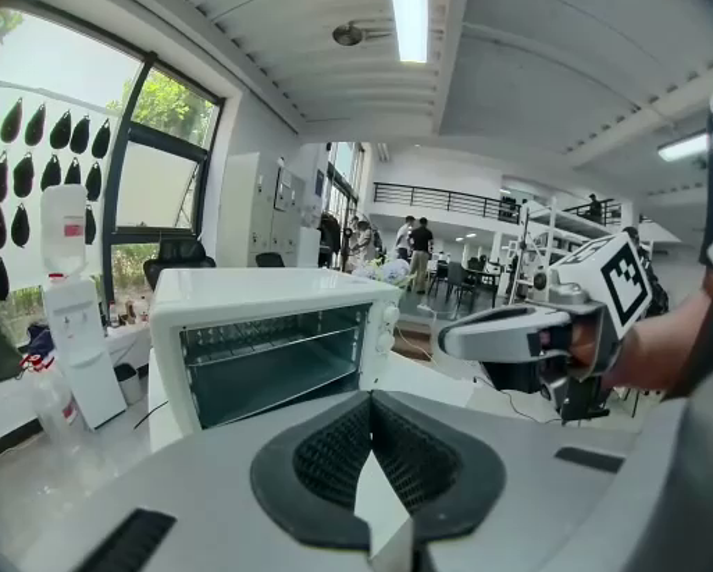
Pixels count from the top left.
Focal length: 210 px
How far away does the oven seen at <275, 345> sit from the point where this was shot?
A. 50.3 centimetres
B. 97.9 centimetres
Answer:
A.
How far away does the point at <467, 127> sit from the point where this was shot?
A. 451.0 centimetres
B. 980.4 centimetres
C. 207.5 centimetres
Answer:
C.
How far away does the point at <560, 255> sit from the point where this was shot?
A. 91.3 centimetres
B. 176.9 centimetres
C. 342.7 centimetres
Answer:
B.
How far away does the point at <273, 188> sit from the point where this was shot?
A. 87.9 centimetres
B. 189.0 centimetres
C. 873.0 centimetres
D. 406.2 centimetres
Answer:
B.
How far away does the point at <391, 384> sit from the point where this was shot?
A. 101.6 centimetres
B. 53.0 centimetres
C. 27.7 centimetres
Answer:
B.
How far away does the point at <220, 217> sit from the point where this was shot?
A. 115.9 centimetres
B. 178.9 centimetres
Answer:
B.
